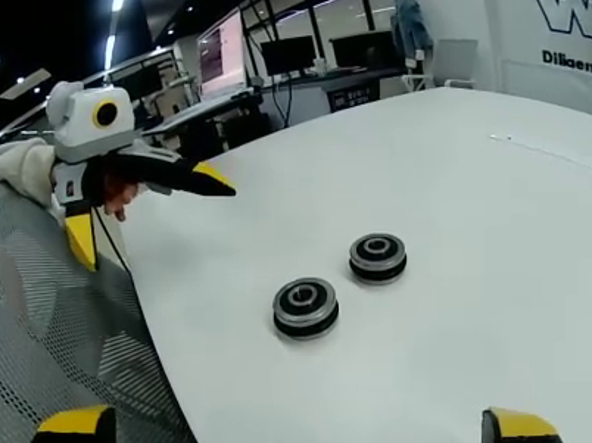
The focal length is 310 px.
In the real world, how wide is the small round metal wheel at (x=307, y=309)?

0.040 metres

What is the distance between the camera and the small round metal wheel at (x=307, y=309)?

0.192 metres

